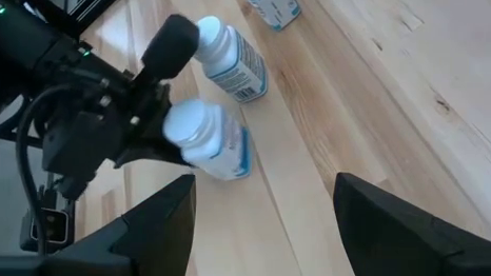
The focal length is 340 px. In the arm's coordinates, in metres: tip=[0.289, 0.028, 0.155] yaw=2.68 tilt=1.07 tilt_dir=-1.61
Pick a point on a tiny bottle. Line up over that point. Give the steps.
Tiny bottle: at (201, 129)
Spot straight below the gripper: (400, 270)
Error right in the picture ≈ -0.103 m
Error up in the picture ≈ 0.104 m
Picture right, in the arm's axes = (cos(yaw), sin(yaw)) = (cos(2.68), sin(2.68)) = (-0.895, 0.445)
Picture up, in the arm's axes = (-sin(yaw), cos(yaw)) = (-0.445, -0.895)
Move = error right · picture right + error up · picture up = -0.103 · (-0.895, 0.445) + 0.104 · (-0.445, -0.895) = (0.046, -0.139) m
New position = tip + move = (0.289, 0.028) + (0.046, -0.139) = (0.335, -0.111) m
Distance to move = √(0.046² + (-0.139)²) = 0.146 m
Lined up to begin with (within 0.02 m)? 0.146 ≥ 0.02, so no
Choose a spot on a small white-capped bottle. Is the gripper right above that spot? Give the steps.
Small white-capped bottle: at (234, 65)
Spot straight below the gripper: (400, 270)
Error right in the picture ≈ -0.083 m
Error up in the picture ≈ 0.173 m
Picture right, in the arm's axes = (cos(yaw), sin(yaw)) = (cos(2.68), sin(2.68)) = (-0.895, 0.445)
Picture up, in the arm's axes = (-sin(yaw), cos(yaw)) = (-0.445, -0.895)
Move = error right · picture right + error up · picture up = -0.083 · (-0.895, 0.445) + 0.173 · (-0.445, -0.895) = (-0.003, -0.192) m
New position = tip + move = (0.289, 0.028) + (-0.003, -0.192) = (0.286, -0.164) m
Distance to move = √((-0.003)² + (-0.192)²) = 0.192 m
Lined up (within 0.02 m)? 0.192 ≥ 0.02, so no
